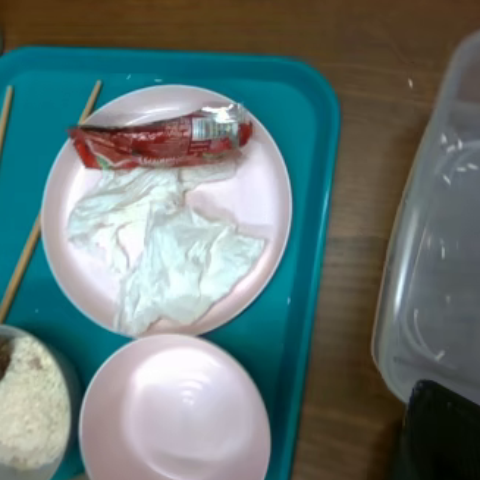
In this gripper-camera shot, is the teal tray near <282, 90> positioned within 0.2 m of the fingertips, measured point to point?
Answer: no
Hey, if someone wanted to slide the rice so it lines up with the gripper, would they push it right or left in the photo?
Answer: right
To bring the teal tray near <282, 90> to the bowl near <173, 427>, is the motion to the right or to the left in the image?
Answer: left
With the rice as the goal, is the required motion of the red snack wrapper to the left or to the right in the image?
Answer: left
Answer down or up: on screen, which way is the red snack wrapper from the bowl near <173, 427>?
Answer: up
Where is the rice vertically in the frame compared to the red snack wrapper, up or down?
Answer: down
